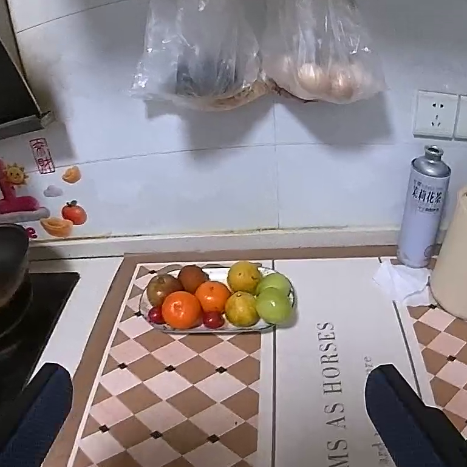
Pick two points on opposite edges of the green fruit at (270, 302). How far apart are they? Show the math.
Physical size ≈ 5.8 cm
Edge pixels: (265, 290), (281, 323)
Apparent size = √((281 - 265)² + (323 - 290)²) = 37 px
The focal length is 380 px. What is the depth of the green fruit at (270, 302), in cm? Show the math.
Depth = focal length × physical size / apparent size = 380 × 5.8 / 37 = 59.6 cm
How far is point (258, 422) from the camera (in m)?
0.492
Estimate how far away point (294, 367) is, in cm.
55.8
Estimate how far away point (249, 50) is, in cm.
48.9
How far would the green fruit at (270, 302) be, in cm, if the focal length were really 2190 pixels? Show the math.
Depth = focal length × physical size / apparent size = 2190 × 5.8 / 37 = 343.3 cm
